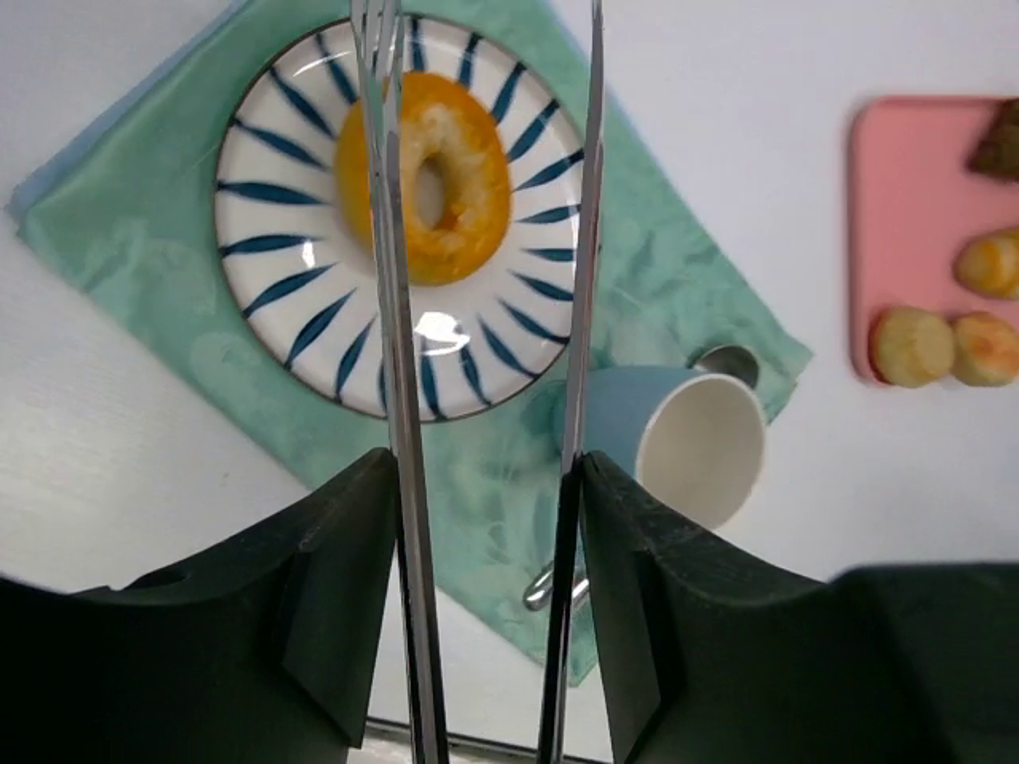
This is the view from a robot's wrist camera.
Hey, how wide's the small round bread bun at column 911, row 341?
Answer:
approx. 0.063 meters
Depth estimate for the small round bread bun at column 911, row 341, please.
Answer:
approx. 0.459 meters
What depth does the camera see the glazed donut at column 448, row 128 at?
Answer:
approx. 0.289 meters
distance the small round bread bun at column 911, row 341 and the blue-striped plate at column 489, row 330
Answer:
approx. 0.329 meters
